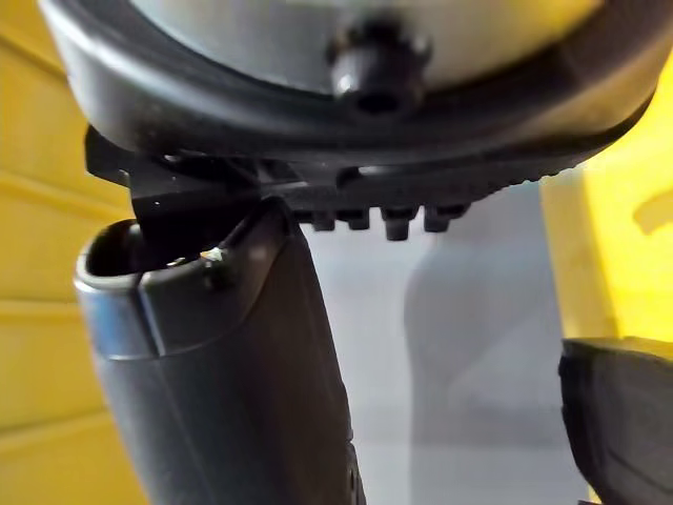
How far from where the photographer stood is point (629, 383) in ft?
0.321

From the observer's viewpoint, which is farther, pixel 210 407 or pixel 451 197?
pixel 451 197

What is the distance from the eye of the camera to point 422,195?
81 millimetres

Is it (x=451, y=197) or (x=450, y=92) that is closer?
(x=450, y=92)

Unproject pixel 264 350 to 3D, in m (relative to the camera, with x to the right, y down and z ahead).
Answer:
(-0.015, 0.018, 0.062)

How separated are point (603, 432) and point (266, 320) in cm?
12.4

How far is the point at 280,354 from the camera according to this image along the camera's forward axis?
2.61 inches

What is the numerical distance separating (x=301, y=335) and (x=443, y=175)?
0.049 metres

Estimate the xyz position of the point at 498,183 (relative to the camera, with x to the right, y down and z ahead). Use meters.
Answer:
(0.037, -0.018, 0.076)

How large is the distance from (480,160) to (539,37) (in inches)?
0.85

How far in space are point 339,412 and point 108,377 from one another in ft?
0.181

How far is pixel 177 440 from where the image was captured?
6.1 centimetres

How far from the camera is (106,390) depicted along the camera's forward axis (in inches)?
2.47

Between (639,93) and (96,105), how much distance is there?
10.7cm

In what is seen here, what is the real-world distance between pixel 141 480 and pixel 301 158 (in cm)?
7.7

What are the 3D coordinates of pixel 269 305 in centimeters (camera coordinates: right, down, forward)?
(-1.5, 1.0, 6.4)

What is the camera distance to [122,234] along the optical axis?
3.13 inches

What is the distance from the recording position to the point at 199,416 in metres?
0.059

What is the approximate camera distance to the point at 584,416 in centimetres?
11.9

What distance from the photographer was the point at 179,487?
66 millimetres
